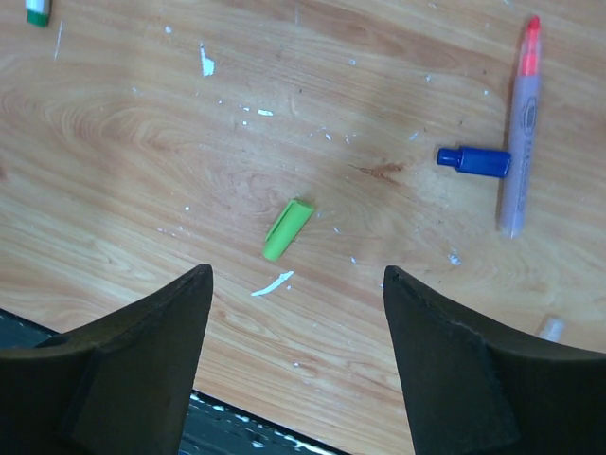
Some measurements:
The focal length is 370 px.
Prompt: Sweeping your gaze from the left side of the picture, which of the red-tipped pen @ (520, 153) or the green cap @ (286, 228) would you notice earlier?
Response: the green cap

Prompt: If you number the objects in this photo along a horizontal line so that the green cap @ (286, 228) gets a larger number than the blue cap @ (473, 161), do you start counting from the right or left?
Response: right

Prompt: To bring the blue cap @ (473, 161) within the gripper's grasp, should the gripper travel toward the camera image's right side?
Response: yes

